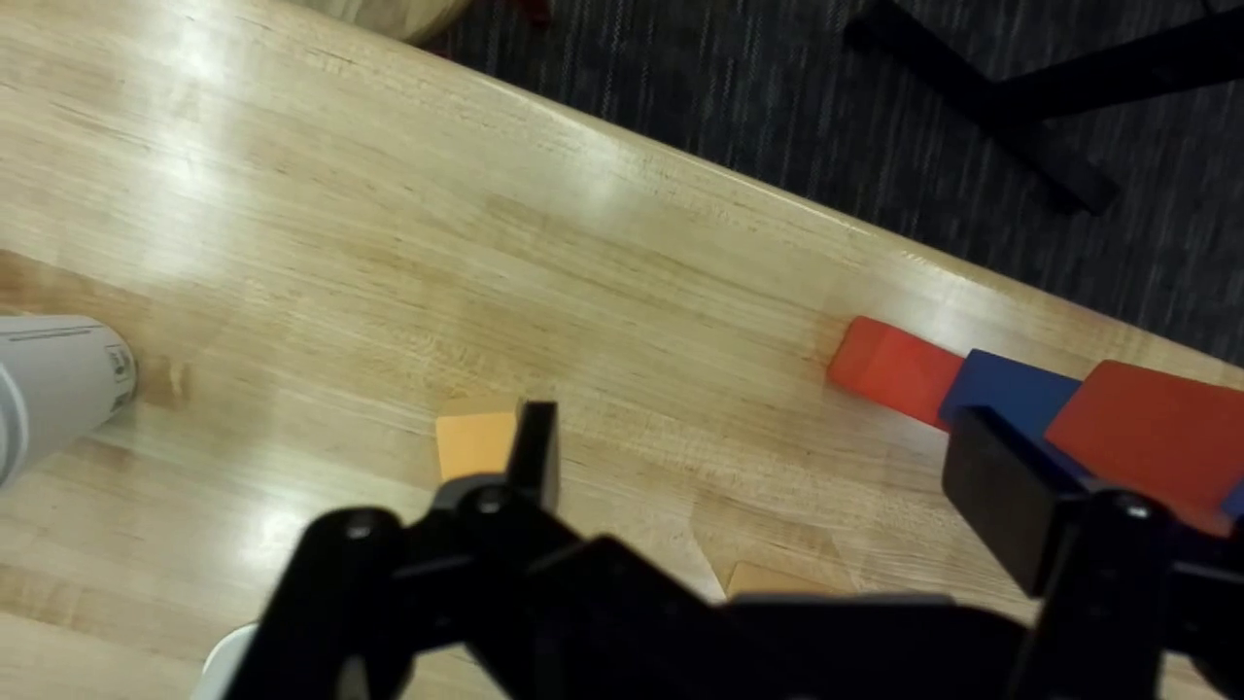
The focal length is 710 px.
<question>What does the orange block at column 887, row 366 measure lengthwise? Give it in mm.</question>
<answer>About 55mm.</answer>
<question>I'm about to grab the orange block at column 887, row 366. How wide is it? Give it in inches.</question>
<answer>About 1.4in.</answer>
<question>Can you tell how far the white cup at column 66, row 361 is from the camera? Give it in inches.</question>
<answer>About 12.3in.</answer>
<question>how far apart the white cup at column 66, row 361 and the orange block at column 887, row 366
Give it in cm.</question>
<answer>About 37.4cm.</answer>
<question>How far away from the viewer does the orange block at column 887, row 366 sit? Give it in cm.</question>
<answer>About 34.6cm.</answer>
